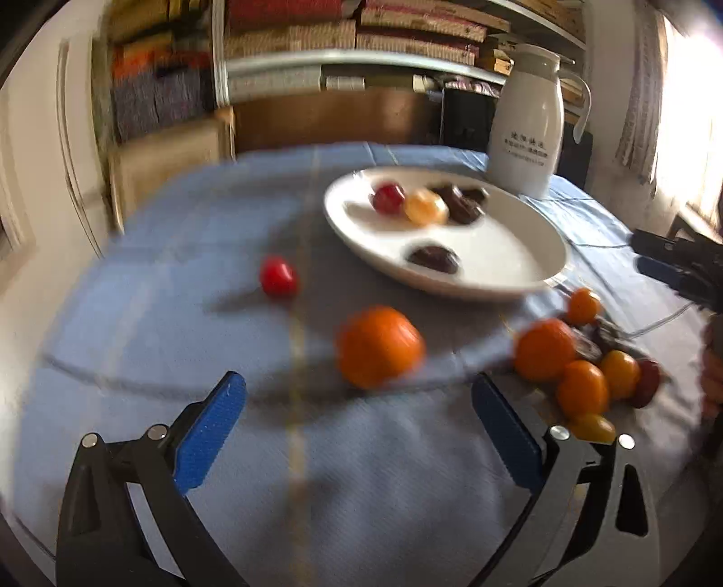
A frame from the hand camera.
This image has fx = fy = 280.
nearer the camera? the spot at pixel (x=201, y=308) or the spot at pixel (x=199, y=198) the spot at pixel (x=201, y=308)
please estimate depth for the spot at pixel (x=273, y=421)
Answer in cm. 13.9 cm
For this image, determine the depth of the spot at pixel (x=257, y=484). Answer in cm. 11.1 cm
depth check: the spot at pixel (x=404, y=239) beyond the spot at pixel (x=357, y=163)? no
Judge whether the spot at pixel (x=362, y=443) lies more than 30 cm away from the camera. no
